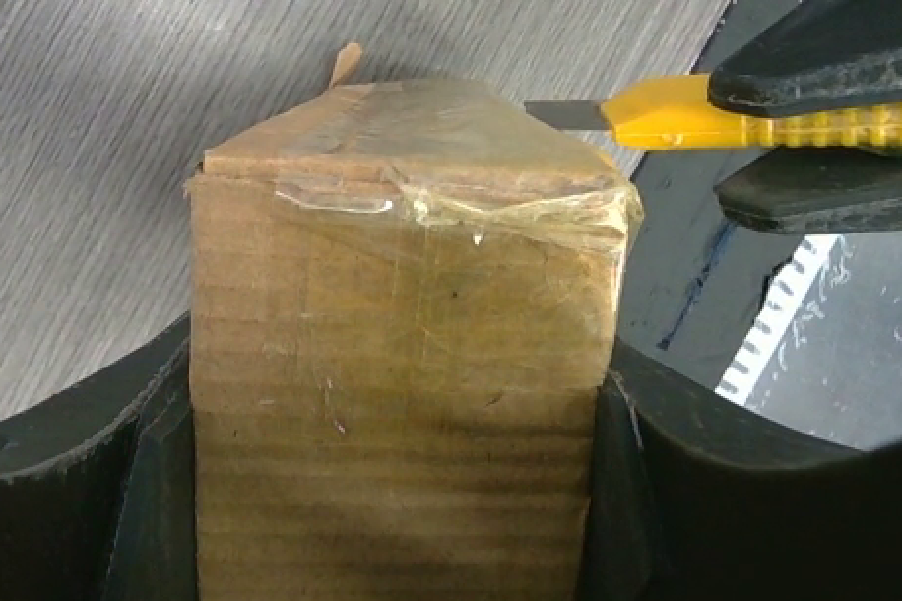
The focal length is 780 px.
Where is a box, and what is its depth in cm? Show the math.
Position in the image: (410, 249)
Edge pixels: (192, 377), (601, 377)
Apparent span = 601 - 192 = 409 px
Physical span ≈ 4.9 cm
Depth = focal length · physical span / apparent span = 780 · 4.9 / 409 = 9.3 cm
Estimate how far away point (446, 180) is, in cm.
8.8
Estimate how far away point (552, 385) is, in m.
0.092
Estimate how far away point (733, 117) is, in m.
0.124
